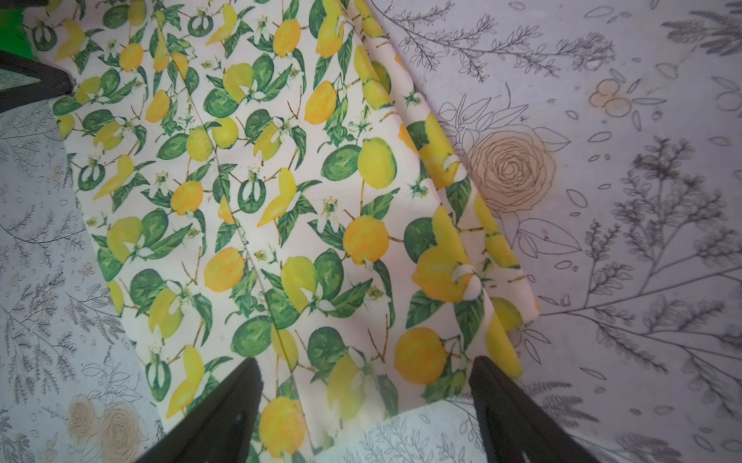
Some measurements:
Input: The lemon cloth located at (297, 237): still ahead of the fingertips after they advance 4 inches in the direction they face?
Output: no
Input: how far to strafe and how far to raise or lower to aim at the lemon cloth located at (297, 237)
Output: left by 1.6 inches; up by 0.7 inches
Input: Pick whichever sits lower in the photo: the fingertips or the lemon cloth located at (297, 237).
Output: the fingertips
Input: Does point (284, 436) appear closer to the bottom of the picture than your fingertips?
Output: yes
